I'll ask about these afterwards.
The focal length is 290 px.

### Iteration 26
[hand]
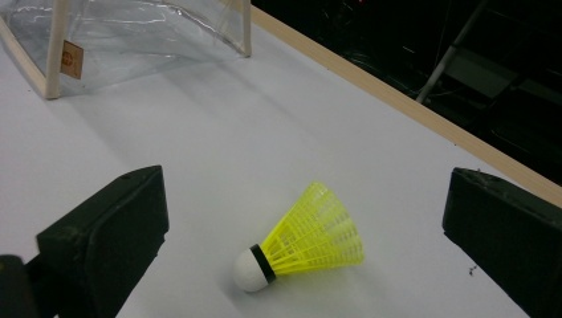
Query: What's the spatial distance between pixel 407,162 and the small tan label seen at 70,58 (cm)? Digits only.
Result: 35.2
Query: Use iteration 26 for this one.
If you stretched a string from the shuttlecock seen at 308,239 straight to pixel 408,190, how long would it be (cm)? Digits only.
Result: 15.6

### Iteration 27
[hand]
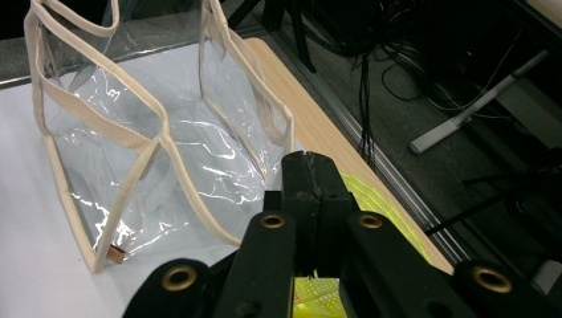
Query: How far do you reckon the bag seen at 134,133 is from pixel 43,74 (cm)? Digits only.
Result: 10.2
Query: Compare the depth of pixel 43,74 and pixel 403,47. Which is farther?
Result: pixel 403,47
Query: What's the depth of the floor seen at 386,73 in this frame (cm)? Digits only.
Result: 163.2
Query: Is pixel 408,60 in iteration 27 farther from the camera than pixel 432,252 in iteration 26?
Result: yes
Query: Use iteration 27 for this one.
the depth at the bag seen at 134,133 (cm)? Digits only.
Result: 25.1
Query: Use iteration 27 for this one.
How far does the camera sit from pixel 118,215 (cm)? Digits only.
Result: 26.3
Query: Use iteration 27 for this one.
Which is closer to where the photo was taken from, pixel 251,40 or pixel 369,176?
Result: pixel 369,176
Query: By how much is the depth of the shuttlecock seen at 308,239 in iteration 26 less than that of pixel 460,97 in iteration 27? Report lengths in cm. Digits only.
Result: 147.1
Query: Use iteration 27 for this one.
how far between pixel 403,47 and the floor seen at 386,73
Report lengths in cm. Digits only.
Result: 30.4
